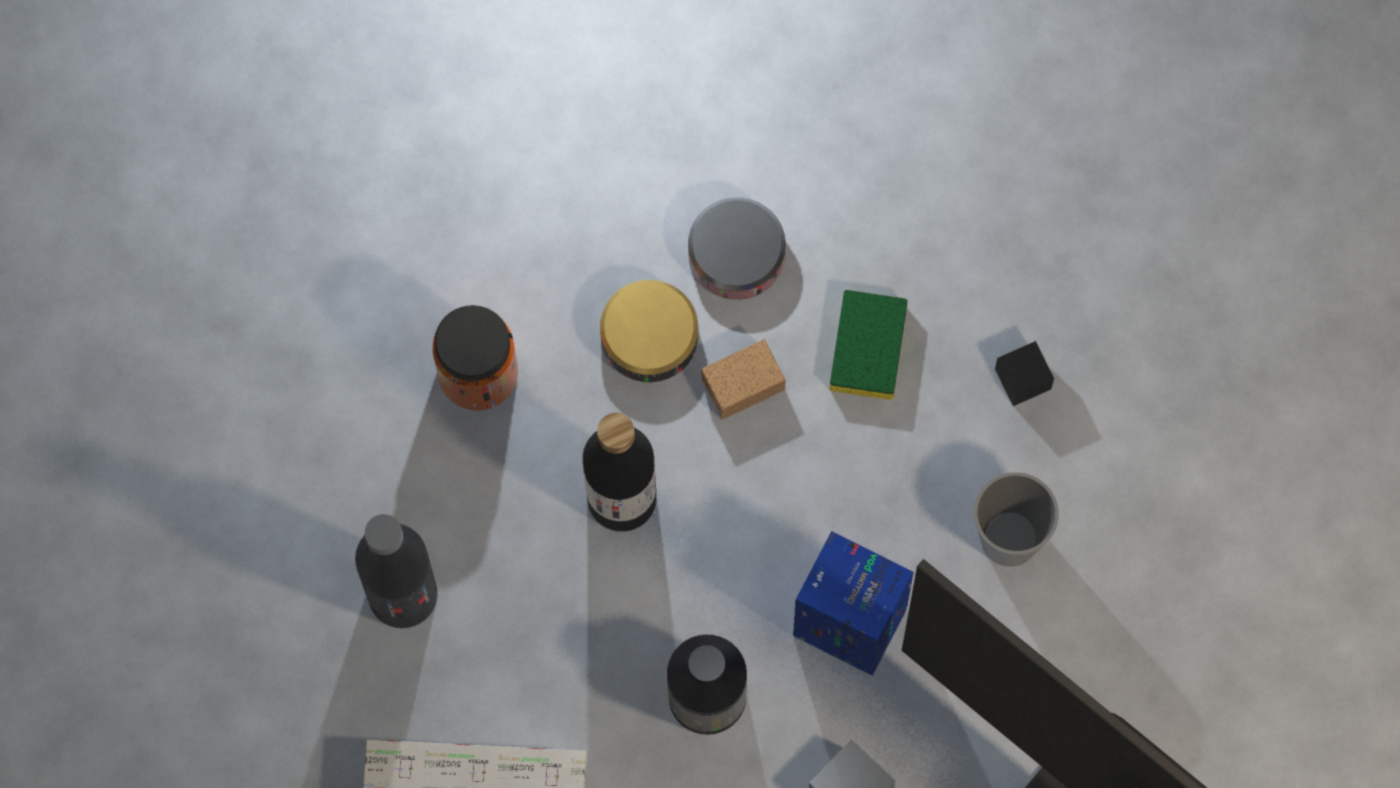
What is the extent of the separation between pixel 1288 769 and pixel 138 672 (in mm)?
981

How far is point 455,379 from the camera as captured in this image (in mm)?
3860

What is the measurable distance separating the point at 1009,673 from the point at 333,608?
0.643m

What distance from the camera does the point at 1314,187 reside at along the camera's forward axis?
13.094 feet

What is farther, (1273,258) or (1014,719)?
(1273,258)

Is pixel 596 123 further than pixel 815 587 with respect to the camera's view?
Yes

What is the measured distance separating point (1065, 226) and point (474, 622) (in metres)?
0.622

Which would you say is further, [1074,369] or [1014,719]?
[1074,369]

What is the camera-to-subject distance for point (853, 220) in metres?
3.986

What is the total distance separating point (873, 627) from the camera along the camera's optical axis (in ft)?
12.280

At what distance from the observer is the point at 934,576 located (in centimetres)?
350.1

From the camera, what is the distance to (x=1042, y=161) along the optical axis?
3.999m

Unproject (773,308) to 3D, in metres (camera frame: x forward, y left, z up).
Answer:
(3.965, -0.064, 0.074)

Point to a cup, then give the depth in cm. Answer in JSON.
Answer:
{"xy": [1015, 517], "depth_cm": 391.1}

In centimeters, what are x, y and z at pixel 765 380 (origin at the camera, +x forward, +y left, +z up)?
(391.3, -5.6, 1.2)

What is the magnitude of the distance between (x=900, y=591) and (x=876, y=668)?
14.9cm

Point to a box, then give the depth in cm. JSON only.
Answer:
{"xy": [852, 603], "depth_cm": 374.8}

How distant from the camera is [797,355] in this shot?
3.954 metres

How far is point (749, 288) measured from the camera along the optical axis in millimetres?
3937
